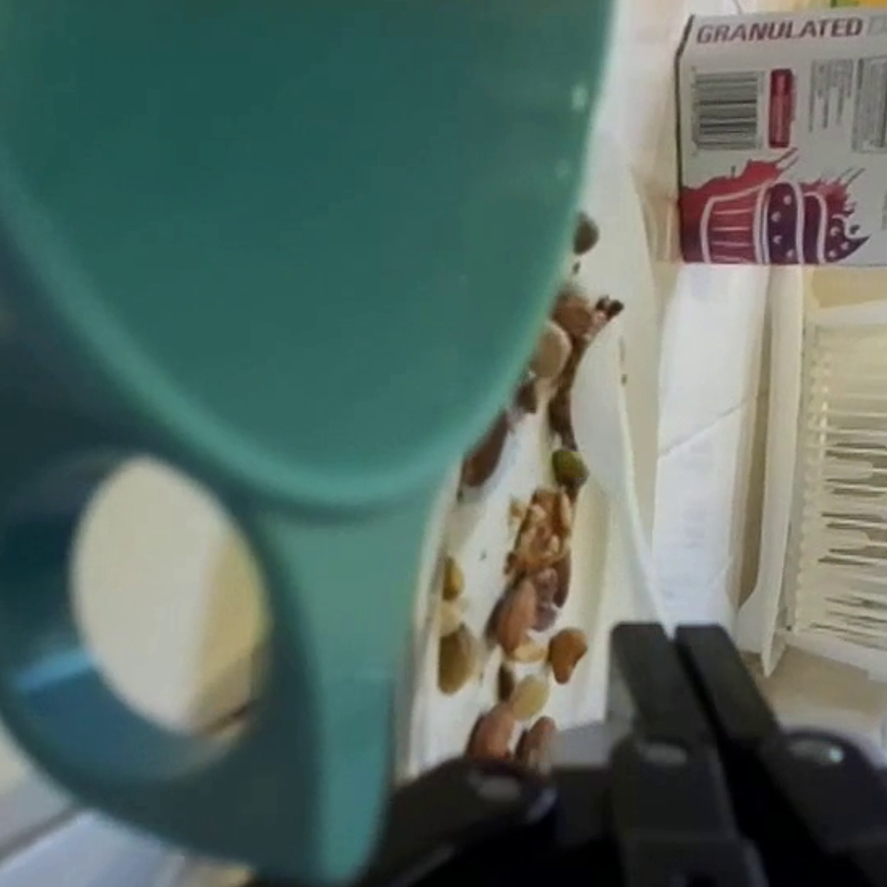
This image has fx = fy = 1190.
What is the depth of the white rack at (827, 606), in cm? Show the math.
True size ≈ 30.9 cm
Opposite edges: (824, 656), (854, 304)
Size in pixels = √((854 − 824)² + (656 − 304)²) = 353 px
Depth = focal length × true size / size in pixels = 1190 × 30.9 / 353 = 104.2 cm
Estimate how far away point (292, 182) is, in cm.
10.0
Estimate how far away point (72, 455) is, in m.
0.075
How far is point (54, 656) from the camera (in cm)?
8.2
